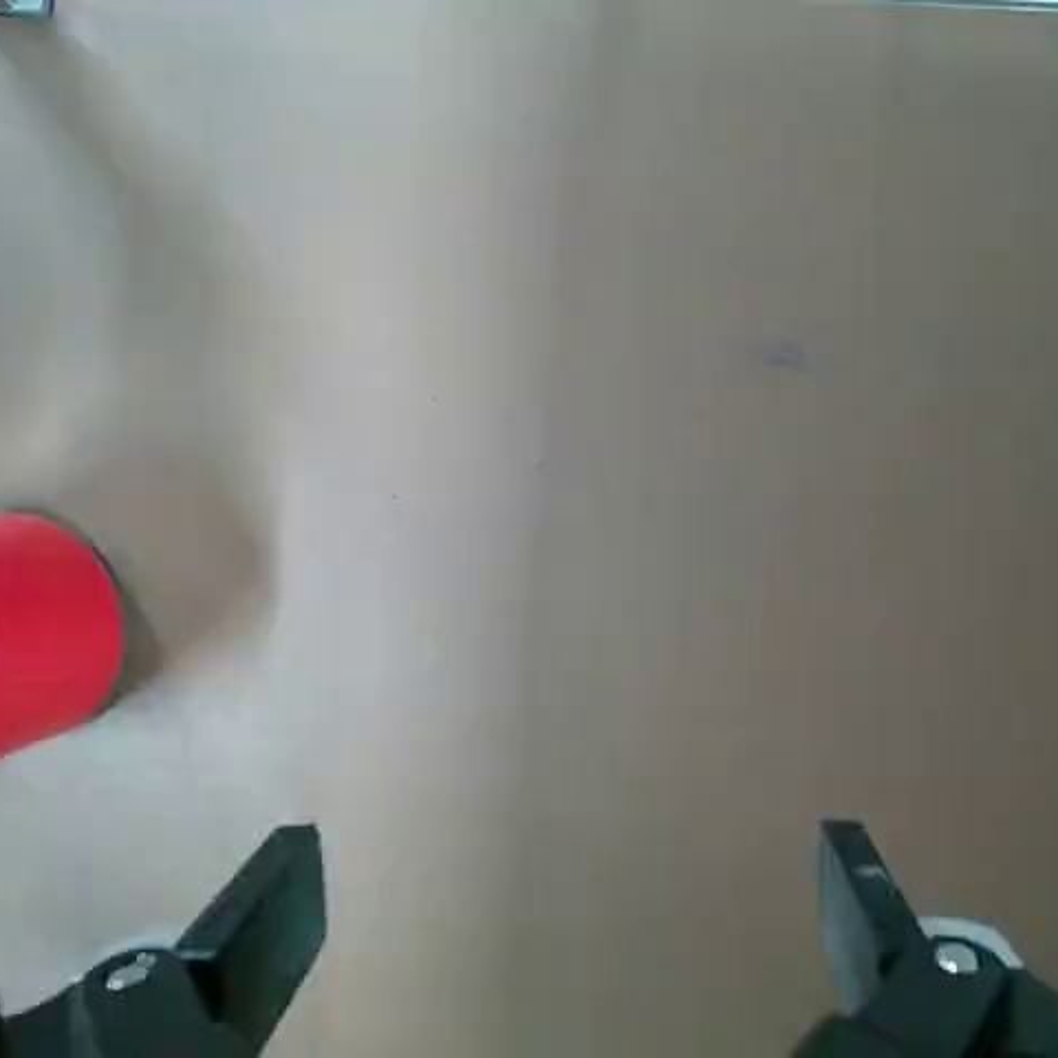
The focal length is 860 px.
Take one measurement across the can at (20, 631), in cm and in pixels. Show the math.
Physical size ≈ 17.5 cm
Opposite edges: (20, 514), (20, 746)
Apparent size = 746 - 514 = 232 px
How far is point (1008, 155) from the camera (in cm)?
61.7
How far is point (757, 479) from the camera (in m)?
0.645
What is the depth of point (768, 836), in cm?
66.3
